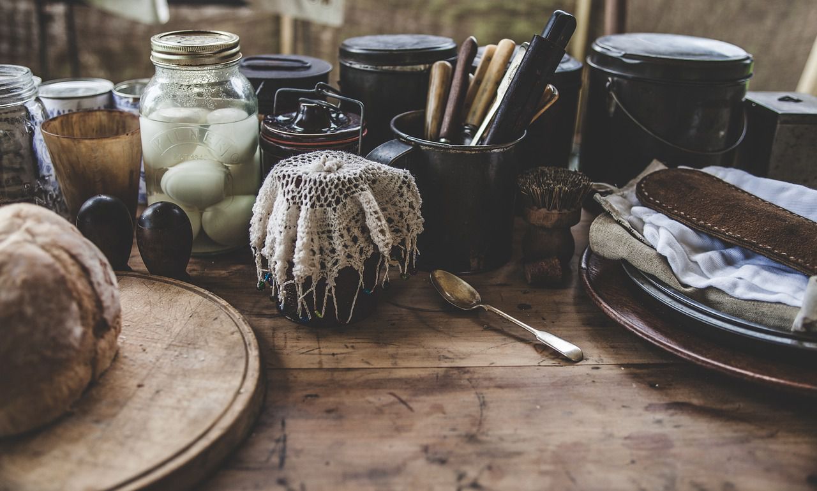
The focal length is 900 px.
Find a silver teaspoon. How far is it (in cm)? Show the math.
Pixel: (473, 301)
Edges: (431, 276), (583, 356)
Span in pixels = sqrt((583 - 431)**2 + (356 - 276)**2) = 172 px
Physical span ~ 12.8 cm
Depth = focal length * physical span / span in pixels = 900 * 12.8 / 172 = 67.0 cm
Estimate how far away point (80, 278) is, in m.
0.548
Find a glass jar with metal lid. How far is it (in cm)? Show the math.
Pixel: (202, 135)
Edges: (187, 30), (218, 251)
Span in pixels = sqrt((218 - 187)**2 + (251 - 30)**2) = 223 px
Physical span ~ 17.2 cm
Depth = focal length * physical span / span in pixels = 900 * 17.2 / 223 = 69.4 cm
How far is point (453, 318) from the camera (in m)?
0.665
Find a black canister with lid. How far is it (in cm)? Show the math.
Pixel: (661, 103)
Edges: (583, 131), (750, 72)
Span in pixels = sqrt((750 - 583)**2 + (131 - 72)**2) = 177 px
Physical span ~ 15.5 cm
Depth = focal length * physical span / span in pixels = 900 * 15.5 / 177 = 78.8 cm
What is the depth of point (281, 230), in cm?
60.4
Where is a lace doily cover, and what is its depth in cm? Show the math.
Pixel: (332, 223)
Edges: (251, 246), (419, 198)
Span in pixels = sqrt((419 - 251)**2 + (246 - 198)**2) = 175 px
Physical span ~ 11.7 cm
Depth = focal length * physical span / span in pixels = 900 * 11.7 / 175 = 60.2 cm
